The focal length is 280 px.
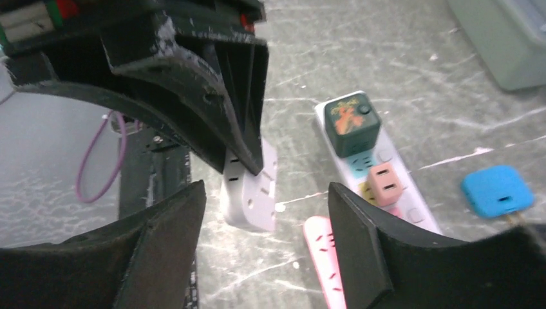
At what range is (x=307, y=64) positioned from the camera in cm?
50.5

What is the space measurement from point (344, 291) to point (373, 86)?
40.1 centimetres

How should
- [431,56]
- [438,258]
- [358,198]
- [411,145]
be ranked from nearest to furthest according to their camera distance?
[438,258], [358,198], [411,145], [431,56]

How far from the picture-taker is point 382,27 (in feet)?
1.687

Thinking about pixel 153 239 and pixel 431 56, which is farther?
pixel 431 56

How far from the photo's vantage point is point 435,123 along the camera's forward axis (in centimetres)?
41.1

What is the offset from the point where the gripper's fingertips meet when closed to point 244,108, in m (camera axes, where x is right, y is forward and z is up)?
(-0.013, 0.004, 0.043)

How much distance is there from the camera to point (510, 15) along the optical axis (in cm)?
34.9

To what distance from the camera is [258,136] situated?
0.179m

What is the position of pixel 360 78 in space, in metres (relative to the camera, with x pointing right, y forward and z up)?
(0.139, 0.471, 0.126)

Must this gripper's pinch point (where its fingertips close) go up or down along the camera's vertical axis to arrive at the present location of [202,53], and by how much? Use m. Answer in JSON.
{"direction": "up", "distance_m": 0.056}

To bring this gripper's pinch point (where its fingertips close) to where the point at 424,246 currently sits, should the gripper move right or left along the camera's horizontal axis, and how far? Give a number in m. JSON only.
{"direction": "right", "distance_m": 0.037}

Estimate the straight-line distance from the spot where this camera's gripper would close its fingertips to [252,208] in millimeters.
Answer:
32

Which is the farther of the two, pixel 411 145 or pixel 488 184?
pixel 411 145

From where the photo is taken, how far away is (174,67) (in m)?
0.088

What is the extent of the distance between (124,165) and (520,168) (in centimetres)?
58.8

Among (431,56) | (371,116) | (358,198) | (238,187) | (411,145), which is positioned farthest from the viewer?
(431,56)

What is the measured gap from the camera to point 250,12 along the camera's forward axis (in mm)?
145

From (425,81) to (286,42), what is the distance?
259 millimetres

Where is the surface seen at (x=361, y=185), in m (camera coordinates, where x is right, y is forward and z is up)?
(0.107, 0.358, -0.042)

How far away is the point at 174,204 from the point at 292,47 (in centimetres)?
47.9

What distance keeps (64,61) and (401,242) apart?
114mm

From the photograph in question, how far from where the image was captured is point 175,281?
109 millimetres

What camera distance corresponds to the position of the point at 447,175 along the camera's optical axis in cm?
37.5

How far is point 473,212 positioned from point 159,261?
386 mm

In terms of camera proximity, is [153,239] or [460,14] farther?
[460,14]

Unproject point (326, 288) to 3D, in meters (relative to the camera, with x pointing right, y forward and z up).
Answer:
(0.051, 0.295, -0.144)
